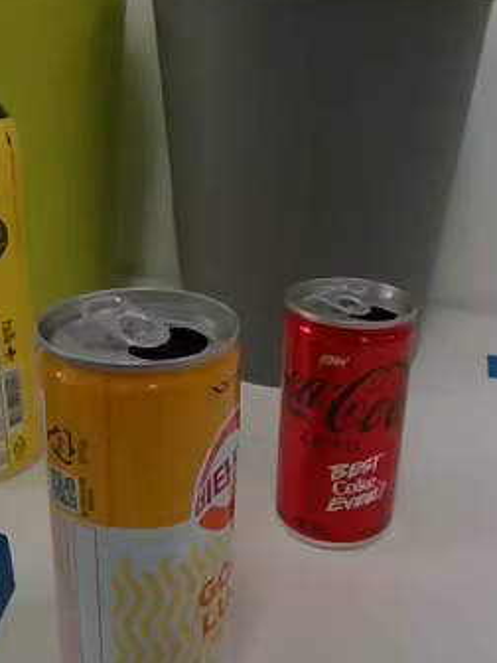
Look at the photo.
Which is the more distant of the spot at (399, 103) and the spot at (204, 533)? The spot at (399, 103), by depth.
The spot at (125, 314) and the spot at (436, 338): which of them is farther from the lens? The spot at (436, 338) is the farther one.
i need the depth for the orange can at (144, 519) Roughly 19.7 centimetres.
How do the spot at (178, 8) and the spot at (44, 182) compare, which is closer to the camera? The spot at (178, 8) is nearer.
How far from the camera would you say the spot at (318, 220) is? Somewhere near 42.2 centimetres.
